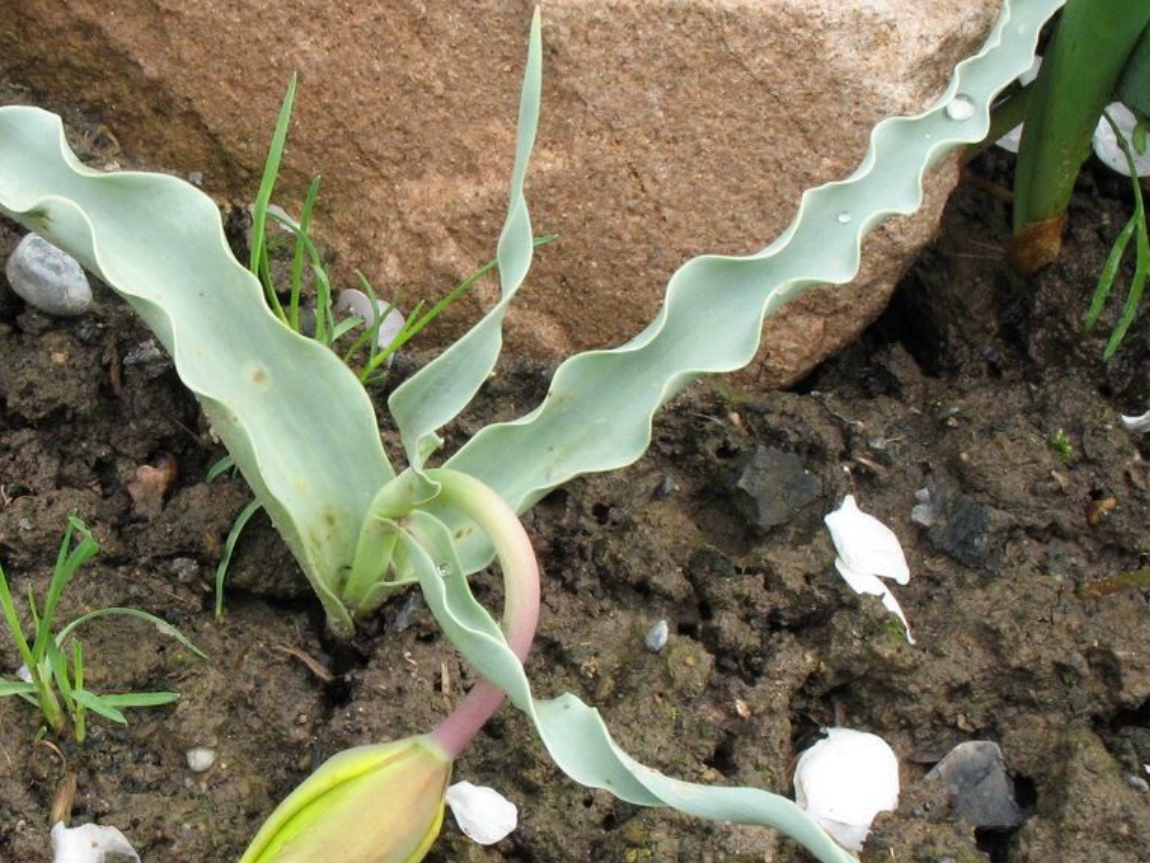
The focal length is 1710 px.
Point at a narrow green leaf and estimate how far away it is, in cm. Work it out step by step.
Position in the image: (485, 334)
Opposite edges: (419, 469), (540, 15)
Span in pixels = sqrt((540 - 419)**2 + (469 - 15)**2) = 470 px
True span ~ 7.6 cm
Distance = focal length * true span / span in pixels = 1710 * 7.6 / 470 = 27.7 cm
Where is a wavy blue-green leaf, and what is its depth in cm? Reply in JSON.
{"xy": [88, 221], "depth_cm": 27.1}
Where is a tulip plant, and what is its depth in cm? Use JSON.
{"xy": [342, 437], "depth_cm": 28.4}
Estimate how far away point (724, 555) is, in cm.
31.6
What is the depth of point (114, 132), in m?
0.369
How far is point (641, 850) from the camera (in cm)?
27.9
